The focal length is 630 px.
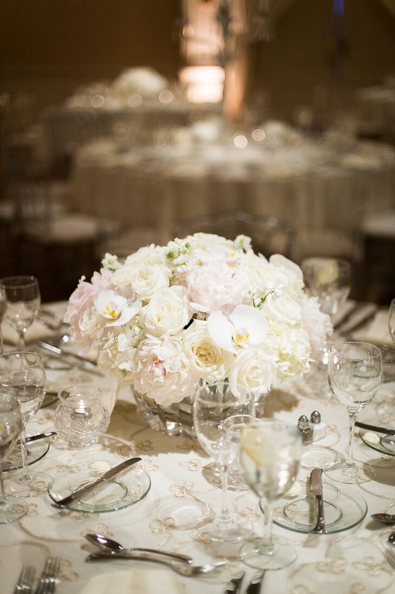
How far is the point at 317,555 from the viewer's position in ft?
3.08

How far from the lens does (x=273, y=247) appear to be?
387 centimetres

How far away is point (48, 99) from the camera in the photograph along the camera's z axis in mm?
7648

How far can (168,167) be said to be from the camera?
12.6 feet

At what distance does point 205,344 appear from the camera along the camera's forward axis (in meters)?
1.12

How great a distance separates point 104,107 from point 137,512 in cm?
553

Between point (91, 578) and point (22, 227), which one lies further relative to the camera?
point (22, 227)

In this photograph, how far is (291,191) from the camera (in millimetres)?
3645

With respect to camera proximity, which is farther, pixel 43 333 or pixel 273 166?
pixel 273 166

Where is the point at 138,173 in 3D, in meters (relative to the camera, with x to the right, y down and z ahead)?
(-0.35, -0.74, 3.77)

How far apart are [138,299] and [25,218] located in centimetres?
338

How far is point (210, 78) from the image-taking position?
9078mm

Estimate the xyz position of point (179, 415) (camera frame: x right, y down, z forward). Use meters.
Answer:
(-0.04, 0.24, 1.26)

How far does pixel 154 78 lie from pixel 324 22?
370 cm

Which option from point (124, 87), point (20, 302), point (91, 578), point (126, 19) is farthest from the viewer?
point (126, 19)

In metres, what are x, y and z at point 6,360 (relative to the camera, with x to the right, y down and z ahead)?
(-0.38, 0.13, 1.24)

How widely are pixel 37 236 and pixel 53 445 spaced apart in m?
3.19

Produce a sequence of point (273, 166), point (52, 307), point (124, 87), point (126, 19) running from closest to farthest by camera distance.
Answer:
point (52, 307) < point (273, 166) < point (124, 87) < point (126, 19)

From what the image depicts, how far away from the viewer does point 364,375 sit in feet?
3.53

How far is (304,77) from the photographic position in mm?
9078

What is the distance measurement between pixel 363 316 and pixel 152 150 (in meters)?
2.69

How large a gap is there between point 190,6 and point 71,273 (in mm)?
5736

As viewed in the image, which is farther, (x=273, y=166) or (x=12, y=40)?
(x=12, y=40)
